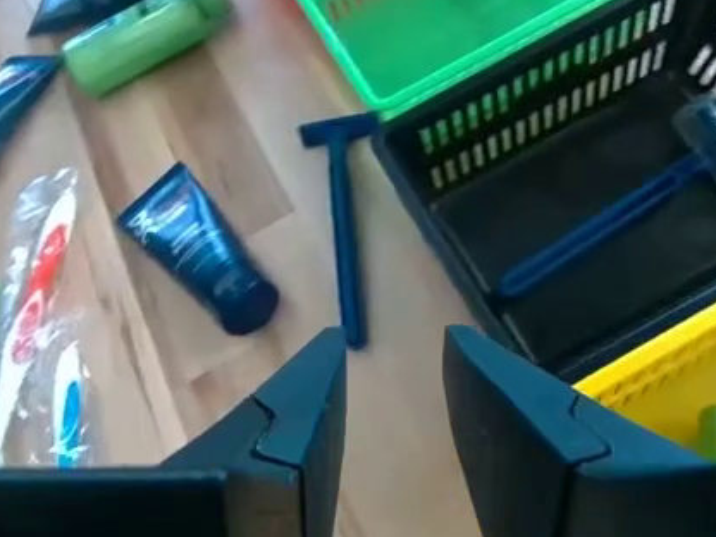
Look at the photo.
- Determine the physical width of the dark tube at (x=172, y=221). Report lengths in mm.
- 31 mm.
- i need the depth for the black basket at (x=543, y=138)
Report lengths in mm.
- 246 mm.
